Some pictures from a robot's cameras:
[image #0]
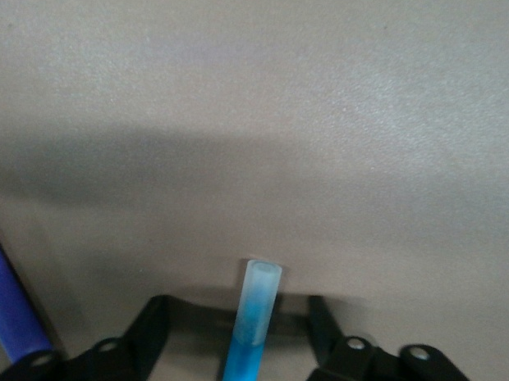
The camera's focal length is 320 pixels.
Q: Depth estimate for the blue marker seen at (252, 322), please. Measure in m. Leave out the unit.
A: 0.132
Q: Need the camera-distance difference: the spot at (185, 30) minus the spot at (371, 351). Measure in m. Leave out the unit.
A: 0.021
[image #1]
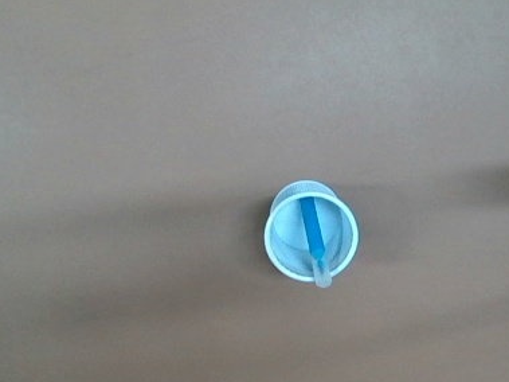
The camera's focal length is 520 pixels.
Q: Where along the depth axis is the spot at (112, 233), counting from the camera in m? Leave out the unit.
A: 0.608
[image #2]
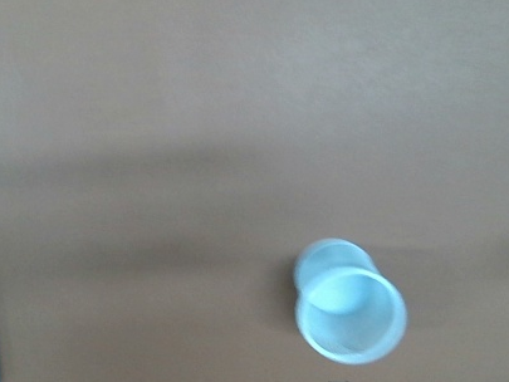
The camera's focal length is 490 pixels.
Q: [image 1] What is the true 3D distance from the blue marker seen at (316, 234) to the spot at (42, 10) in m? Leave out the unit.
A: 0.378
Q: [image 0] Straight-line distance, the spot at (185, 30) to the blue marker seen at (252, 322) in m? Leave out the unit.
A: 0.122
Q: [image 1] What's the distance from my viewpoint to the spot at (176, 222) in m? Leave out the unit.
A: 0.601
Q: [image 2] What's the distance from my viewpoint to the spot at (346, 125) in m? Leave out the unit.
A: 0.495
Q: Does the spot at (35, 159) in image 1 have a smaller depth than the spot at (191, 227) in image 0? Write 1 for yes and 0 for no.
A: 0
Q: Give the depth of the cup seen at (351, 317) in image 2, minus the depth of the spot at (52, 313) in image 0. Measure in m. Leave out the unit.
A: 0.358
